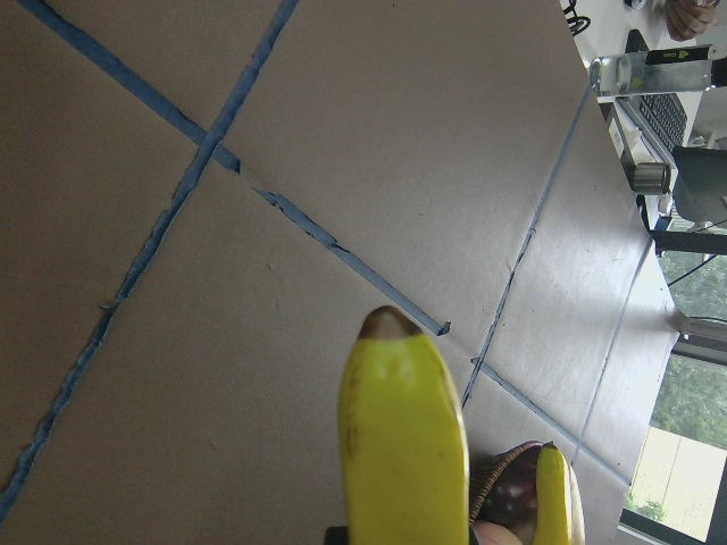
Query: Checking: how far is the spot at (401, 132) from my camera right now?
Result: Roughly 43.7 cm
Query: The spot at (661, 174) or the spot at (458, 480): which one is nearer the camera?
Result: The spot at (458, 480)
Query: What depth does the camera see the spot at (476, 217) at?
Result: Roughly 54.0 cm
Query: How far apart are the spot at (387, 212) and the spot at (458, 480) in real space, point to point?
Result: Roughly 32.9 cm
Query: Could you estimate how far the spot at (387, 212) is from the camera?
Result: Roughly 44.1 cm
Query: Camera distance of the spot at (75, 177)?
Result: Roughly 26.6 cm
